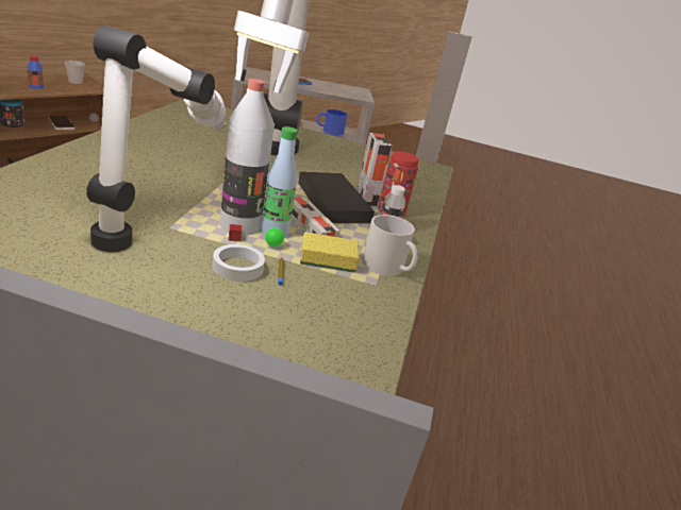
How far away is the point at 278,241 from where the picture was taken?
1.135 meters

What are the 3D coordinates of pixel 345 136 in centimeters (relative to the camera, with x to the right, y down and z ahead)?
(2.0, -50.2, 236.4)

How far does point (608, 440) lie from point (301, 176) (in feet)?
5.244

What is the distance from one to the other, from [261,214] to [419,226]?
1.358 ft

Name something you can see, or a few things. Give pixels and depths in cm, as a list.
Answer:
- bottle (247, 162): 109.3 cm
- sponge (330, 252): 110.4 cm
- box (312, 219): 121.4 cm

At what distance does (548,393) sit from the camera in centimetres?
231.0

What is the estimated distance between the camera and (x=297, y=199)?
1.292 m

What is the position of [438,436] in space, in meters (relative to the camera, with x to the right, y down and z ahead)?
(0.350, 0.645, 1.986)

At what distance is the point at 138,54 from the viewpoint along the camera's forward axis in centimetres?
90.7

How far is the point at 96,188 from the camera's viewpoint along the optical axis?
977 millimetres

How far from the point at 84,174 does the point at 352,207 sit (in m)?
0.622

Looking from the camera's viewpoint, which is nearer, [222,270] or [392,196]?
[222,270]

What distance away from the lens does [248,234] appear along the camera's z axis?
1.178 metres

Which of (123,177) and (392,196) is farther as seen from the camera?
(392,196)

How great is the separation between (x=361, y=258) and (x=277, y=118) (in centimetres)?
60.7

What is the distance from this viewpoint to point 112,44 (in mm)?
878

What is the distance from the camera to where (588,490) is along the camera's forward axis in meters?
1.898

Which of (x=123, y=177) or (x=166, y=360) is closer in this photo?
(x=166, y=360)
